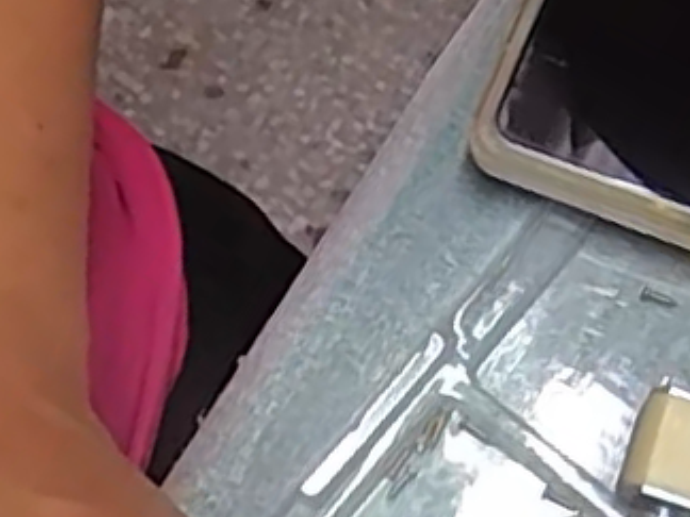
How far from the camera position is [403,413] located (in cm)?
27.5

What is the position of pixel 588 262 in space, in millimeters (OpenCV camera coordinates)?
(61, 1, 290)

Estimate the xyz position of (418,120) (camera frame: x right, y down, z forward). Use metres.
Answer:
(0.019, -0.035, 0.303)

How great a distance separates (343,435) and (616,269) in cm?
7.8

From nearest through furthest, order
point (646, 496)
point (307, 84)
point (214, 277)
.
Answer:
1. point (646, 496)
2. point (214, 277)
3. point (307, 84)

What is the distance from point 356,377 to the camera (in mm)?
280

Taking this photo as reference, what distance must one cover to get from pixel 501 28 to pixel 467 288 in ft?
0.234

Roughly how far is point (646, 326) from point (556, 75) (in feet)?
0.261

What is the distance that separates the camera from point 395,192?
29.7cm

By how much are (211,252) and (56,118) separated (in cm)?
24.3

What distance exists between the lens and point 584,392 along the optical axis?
0.273 m

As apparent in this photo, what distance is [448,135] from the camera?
11.94 inches

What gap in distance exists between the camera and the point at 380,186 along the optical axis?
29.6 cm

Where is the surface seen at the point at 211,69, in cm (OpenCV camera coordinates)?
(-12.6, -18.4, 117.3)

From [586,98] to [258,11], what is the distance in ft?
2.982

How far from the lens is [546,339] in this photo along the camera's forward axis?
28.0 cm

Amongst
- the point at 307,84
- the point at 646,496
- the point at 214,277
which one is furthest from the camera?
the point at 307,84

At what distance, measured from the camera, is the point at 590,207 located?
0.280 metres

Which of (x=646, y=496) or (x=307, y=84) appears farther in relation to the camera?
(x=307, y=84)

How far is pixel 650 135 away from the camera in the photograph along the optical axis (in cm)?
32.1

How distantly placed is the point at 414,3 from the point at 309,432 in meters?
0.967
